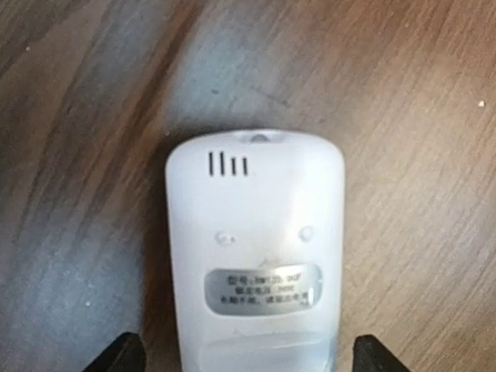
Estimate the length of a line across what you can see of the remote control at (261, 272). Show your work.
Real size ~ 4.2 cm
Edges: (172, 272), (341, 272)
Size in the image = 341 - 172 = 169 px
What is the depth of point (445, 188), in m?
0.107
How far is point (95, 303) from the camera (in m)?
0.101
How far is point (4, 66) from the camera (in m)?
0.093
